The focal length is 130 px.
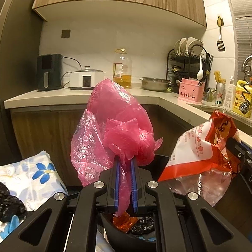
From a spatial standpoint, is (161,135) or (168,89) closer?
(161,135)

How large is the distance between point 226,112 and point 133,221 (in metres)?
0.834

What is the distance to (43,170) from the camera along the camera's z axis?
12.85 inches

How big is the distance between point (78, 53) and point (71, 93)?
0.606 metres

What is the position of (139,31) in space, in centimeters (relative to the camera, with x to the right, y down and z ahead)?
(13.3, -93.3, 104.6)

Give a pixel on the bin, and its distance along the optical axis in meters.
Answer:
(126, 239), 0.130 meters

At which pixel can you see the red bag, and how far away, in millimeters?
[206,146], 125 millimeters

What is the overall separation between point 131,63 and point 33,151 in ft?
3.276

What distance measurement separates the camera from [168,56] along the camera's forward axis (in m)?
1.179

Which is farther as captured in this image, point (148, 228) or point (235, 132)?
point (148, 228)

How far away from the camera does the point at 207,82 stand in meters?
0.959

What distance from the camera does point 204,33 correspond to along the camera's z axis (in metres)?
0.844

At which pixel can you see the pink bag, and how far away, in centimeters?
(114,125), 13.0 centimeters

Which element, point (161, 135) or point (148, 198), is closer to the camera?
point (148, 198)

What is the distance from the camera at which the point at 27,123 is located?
25.41 inches

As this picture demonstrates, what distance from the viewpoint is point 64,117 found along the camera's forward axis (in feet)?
2.257

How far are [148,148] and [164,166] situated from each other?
0.749ft

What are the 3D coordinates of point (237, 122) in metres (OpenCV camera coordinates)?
(0.679, -0.027, 0.575)

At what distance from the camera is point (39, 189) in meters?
0.257

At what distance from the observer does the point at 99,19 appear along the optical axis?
92.1 centimetres
